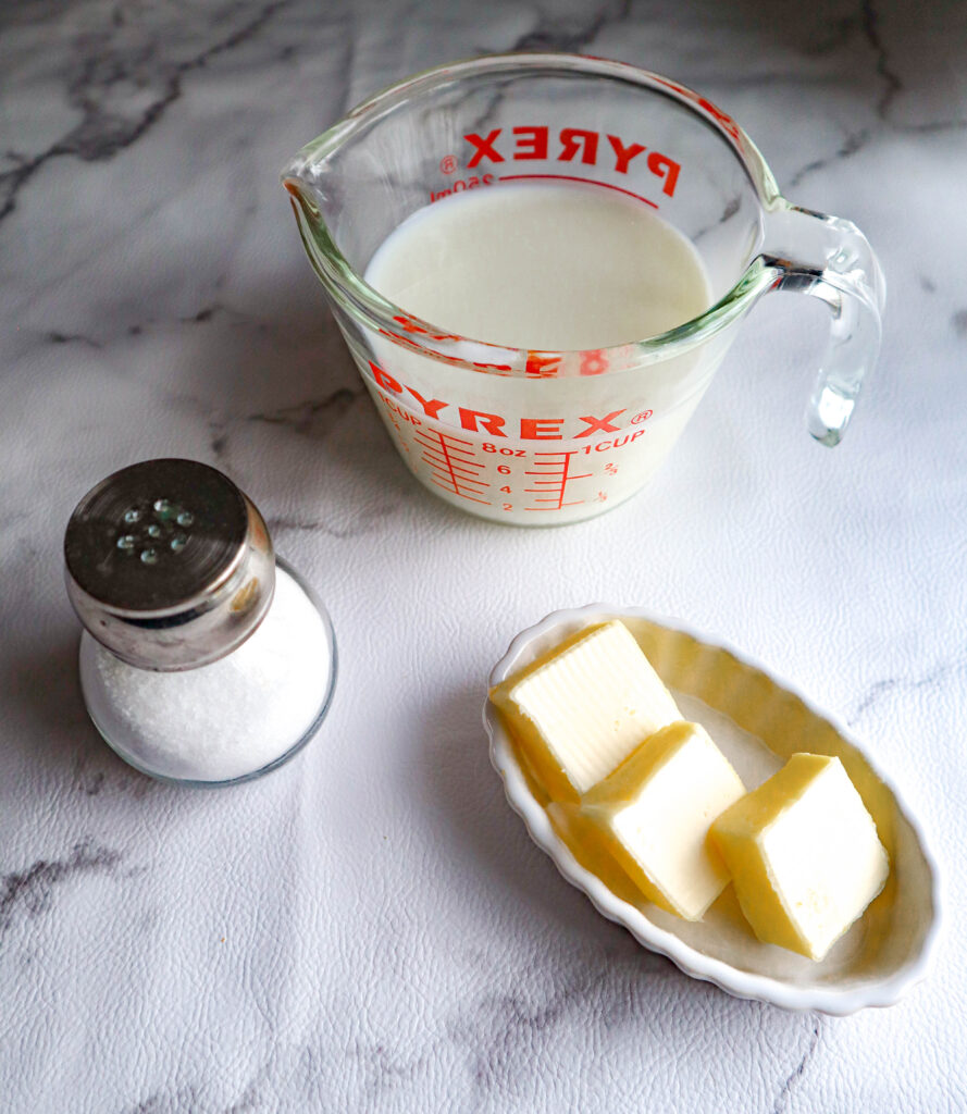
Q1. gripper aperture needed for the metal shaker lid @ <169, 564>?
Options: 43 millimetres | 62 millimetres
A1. 43 millimetres

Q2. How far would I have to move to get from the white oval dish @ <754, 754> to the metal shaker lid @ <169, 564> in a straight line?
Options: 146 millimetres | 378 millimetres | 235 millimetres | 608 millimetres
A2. 146 millimetres

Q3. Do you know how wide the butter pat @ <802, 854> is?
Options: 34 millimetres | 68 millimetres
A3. 34 millimetres

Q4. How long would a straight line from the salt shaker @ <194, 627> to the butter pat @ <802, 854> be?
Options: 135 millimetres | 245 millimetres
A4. 135 millimetres

